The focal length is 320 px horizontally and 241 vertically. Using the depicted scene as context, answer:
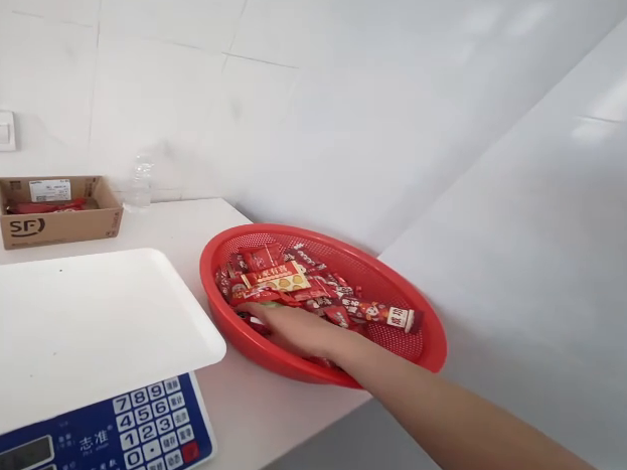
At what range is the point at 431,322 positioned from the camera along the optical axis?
564 millimetres

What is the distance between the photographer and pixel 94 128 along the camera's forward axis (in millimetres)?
472

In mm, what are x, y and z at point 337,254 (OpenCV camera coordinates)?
(36, 47, 661)

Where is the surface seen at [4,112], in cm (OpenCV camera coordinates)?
(-45.1, -24.7, 33.2)

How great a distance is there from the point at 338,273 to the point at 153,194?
44.2cm

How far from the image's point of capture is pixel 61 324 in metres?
0.282

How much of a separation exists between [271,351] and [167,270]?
0.575 ft

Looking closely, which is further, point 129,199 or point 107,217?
point 129,199

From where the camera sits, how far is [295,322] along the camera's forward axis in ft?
1.400

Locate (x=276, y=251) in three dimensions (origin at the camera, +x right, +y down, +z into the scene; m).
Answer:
(-0.063, 0.039, 0.586)

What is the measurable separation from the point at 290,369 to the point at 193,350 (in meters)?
0.124

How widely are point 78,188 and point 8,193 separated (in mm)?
134

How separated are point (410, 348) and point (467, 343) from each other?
8.9 centimetres

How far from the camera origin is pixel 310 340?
410 mm

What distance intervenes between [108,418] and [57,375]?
0.072 metres

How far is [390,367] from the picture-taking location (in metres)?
0.384

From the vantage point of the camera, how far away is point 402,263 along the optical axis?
63.2 cm

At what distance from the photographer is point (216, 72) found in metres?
0.563

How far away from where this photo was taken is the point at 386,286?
636 millimetres

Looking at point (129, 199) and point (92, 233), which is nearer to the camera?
point (92, 233)
